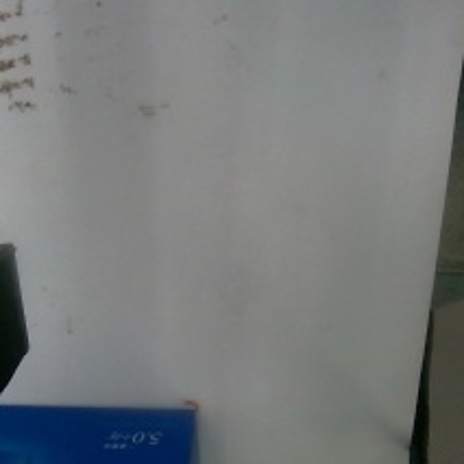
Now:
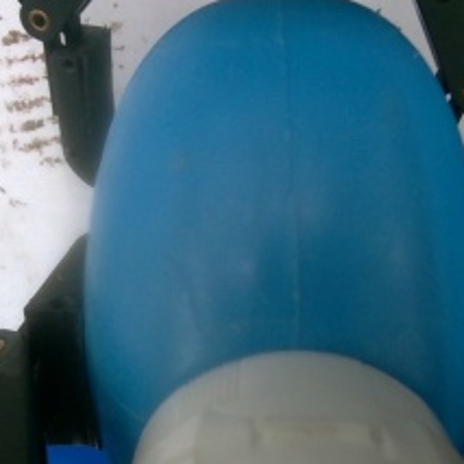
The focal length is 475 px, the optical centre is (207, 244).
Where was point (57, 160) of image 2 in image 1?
[28, 104]
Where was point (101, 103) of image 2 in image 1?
moved
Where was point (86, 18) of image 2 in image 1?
out of view
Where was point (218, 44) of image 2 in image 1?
out of view
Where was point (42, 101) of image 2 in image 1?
[14, 39]
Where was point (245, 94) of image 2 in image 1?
out of view
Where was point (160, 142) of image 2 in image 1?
out of view
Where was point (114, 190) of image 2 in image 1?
moved
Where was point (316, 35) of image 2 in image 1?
out of view
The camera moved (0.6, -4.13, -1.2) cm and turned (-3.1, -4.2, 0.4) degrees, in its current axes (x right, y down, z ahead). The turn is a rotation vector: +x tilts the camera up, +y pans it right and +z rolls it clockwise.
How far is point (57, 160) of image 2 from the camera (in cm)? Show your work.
Same point in image 1: (28, 104)
Lens distortion: small
Corrected for the turn = (28, 104) rotated by (3.1, 4.2, -0.4) degrees = (63, 81)
Shift in y = 81 - 160 = -79 px
Pixels from centre = 81 - 244 = -163 px
Depth = (focal length * move down - pixels from centre * move ahead) / shift = (475 * (-4.13) - (-163) * (-1.2)) / (-79) = (-1961.75 - 195.6) / (-79) = -2157.35 / (-79) = 27.3 cm
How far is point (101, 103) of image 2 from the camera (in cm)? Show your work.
Same point in image 1: it moved, so can't triangulate
Estimated depth: about 12.8 cm
